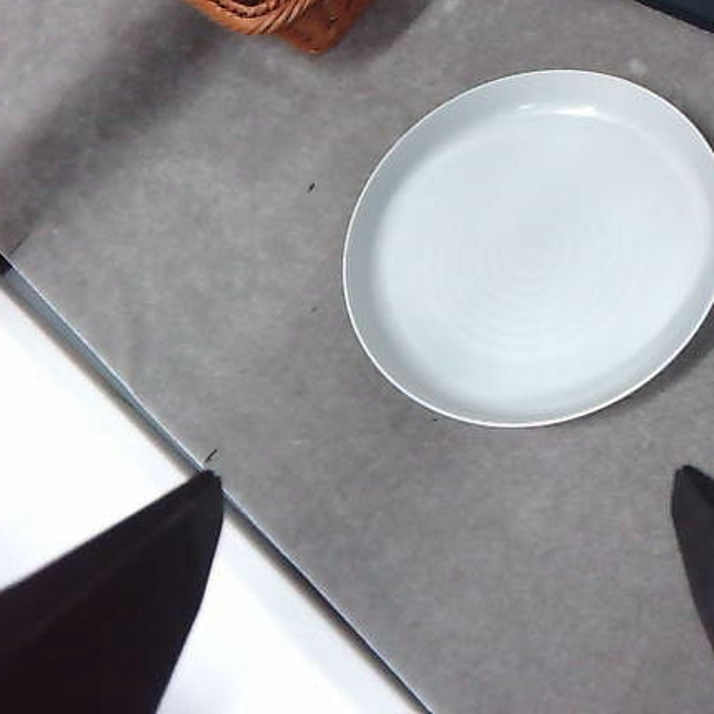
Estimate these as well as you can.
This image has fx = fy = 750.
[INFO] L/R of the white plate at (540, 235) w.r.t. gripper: Right
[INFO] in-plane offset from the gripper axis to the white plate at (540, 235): Right by 45 millimeters and down by 26 millimeters
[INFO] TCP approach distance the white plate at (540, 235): 252 millimeters
